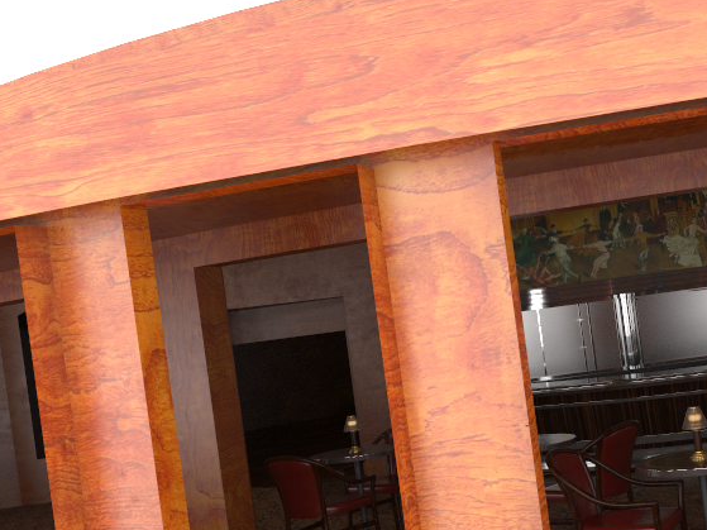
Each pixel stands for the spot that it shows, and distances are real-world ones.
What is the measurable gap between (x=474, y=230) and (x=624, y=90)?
2.13 ft

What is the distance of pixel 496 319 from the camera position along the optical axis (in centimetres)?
350

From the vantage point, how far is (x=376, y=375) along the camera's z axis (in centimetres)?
1494

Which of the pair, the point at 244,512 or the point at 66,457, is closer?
the point at 66,457

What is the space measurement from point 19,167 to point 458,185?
1477 millimetres

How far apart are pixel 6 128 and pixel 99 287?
608mm

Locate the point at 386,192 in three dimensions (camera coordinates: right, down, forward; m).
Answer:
(0.11, -0.23, 3.63)

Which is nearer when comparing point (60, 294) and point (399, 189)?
point (399, 189)

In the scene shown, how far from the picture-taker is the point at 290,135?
3.51 metres

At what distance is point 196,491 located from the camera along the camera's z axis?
683 centimetres

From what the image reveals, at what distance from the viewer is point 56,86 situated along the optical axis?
3.81m

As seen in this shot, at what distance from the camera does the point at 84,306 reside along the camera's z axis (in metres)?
4.04

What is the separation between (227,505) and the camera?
6.73 meters

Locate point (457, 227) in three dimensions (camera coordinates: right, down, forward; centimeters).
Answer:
(33, -12, 355)

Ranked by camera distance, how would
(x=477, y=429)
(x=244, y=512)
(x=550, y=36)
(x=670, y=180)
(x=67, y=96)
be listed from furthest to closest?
(x=244, y=512), (x=670, y=180), (x=67, y=96), (x=477, y=429), (x=550, y=36)

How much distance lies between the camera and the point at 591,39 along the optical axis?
10.6 ft

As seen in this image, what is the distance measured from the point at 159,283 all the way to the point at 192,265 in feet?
0.90

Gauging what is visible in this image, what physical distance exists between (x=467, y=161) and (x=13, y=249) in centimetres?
373

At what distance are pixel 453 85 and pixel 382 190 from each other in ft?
1.50

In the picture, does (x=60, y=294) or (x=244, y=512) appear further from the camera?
(x=244, y=512)

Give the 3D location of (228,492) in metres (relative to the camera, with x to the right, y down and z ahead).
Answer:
(-0.75, 1.37, 6.76)

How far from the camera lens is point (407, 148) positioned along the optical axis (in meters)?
3.61

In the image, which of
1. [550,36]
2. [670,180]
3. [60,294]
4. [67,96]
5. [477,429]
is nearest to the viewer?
[550,36]
